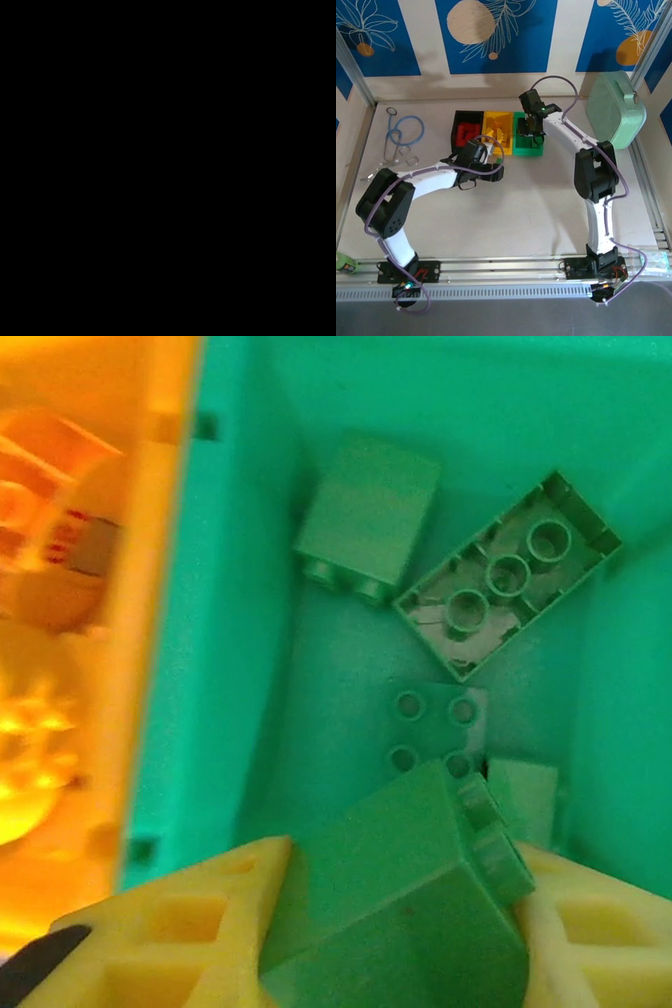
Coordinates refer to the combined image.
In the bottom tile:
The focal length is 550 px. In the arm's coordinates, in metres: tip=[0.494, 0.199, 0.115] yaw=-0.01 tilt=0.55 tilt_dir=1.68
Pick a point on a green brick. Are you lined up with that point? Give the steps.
Green brick: at (386, 897)
Where the gripper would land: (392, 868)
Gap right in the image ≈ 0.001 m
Gap up in the image ≈ 0.005 m (measured in the arm's xy plane; from this camera angle, the point appears below the landing spot)
Image right, in the arm's axes = (cos(yaw), sin(yaw)) = (cos(-0.01), sin(-0.01)) = (1.000, -0.010)
Image up, in the arm's axes = (-sin(yaw), cos(yaw)) = (0.010, 1.000)
Move = gap right × image right + gap up × image up = 0.001 × (1.000, -0.010) + 0.005 × (0.010, 1.000) = (0.001, 0.005) m
New position = tip + move = (0.494, 0.199) + (0.001, 0.005) = (0.495, 0.204) m
Length of the move = √(0.001² + 0.005²) = 0.005 m
Lined up (within 0.02 m)? 0.005 < 0.02, so yes
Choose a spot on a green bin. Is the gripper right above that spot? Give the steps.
Green bin: at (638, 687)
Where the gripper would land: (392, 868)
Gap right in the image ≈ 0.059 m
Gap up in the image ≈ 0.034 m
Image right, in the arm's axes = (cos(yaw), sin(yaw)) = (cos(-0.01), sin(-0.01)) = (1.000, -0.010)
Image up, in the arm's axes = (-sin(yaw), cos(yaw)) = (0.010, 1.000)
Move = gap right × image right + gap up × image up = 0.059 × (1.000, -0.010) + 0.034 × (0.010, 1.000) = (0.059, 0.033) m
New position = tip + move = (0.494, 0.199) + (0.059, 0.033) = (0.553, 0.232) m
Length of the move = √(0.059² + 0.033²) = 0.068 m
Lined up (within 0.02 m)? 0.068 ≥ 0.02, so no
